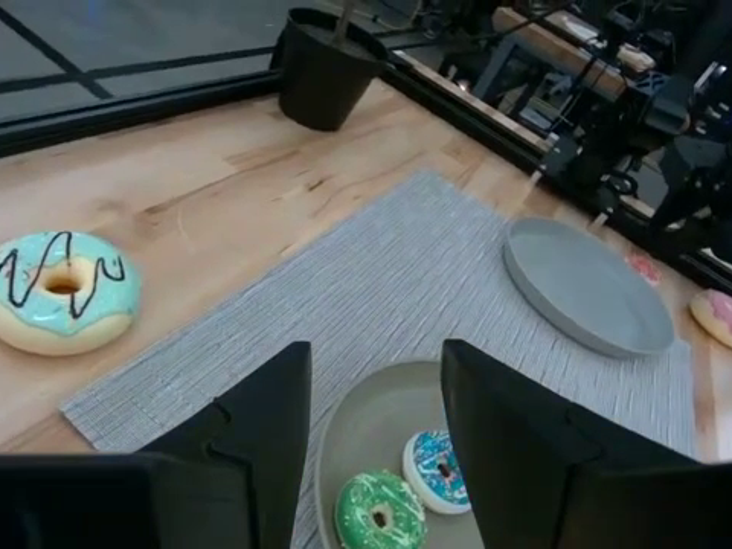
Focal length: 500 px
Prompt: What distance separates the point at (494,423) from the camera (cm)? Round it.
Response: 8 cm

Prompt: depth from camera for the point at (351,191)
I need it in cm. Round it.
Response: 51 cm

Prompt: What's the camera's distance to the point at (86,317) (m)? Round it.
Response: 0.25 m

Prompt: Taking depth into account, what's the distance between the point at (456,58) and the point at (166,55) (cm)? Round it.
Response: 173 cm

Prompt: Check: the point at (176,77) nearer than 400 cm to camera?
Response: yes

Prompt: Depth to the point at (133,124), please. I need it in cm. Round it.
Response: 44 cm

